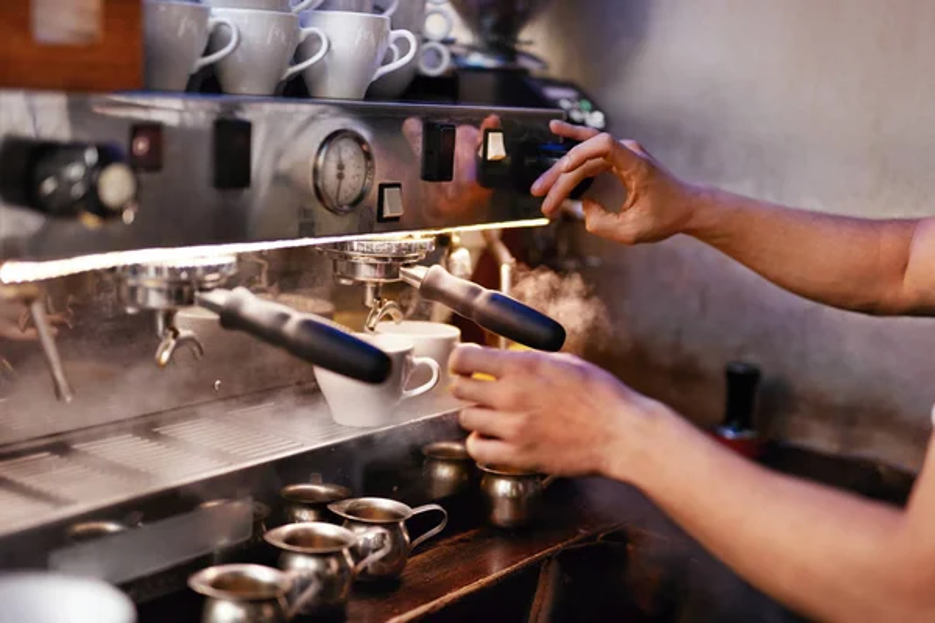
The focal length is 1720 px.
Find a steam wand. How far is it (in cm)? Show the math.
Location: (504, 270)
Endpoints: (497, 232), (508, 346)
Size in the image = √((508 − 497)² + (346 − 232)²) = 115 px
True size ≈ 11.5 cm
Distance from the camera = focal length × true size / size in the image = 1720 × 11.5 / 115 = 172.0 cm
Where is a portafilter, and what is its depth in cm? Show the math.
Location: (242, 315)
Endpoints: (117, 274), (388, 365)
Size in the image = √((388 − 117)² + (365 − 274)²) = 286 px
True size ≈ 18.9 cm
Distance from the camera = focal length × true size / size in the image = 1720 × 18.9 / 286 = 113.7 cm
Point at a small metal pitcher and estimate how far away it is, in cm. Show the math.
Location: (324, 559)
Endpoints: (267, 541), (382, 558)
Size in the image = √((382 − 267)² + (558 − 541)²) = 116 px
True size ≈ 8.4 cm
Distance from the camera = focal length × true size / size in the image = 1720 × 8.4 / 116 = 124.6 cm
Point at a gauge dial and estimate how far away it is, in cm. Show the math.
Location: (343, 172)
Endpoints: (338, 212), (348, 130)
Size in the image = √((348 − 338)² + (212 − 130)²) = 83 px
True size ≈ 6.1 cm
Distance from the camera = focal length × true size / size in the image = 1720 × 6.1 / 83 = 126.4 cm
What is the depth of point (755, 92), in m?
1.786
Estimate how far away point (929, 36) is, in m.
1.672
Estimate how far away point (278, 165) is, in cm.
121.0
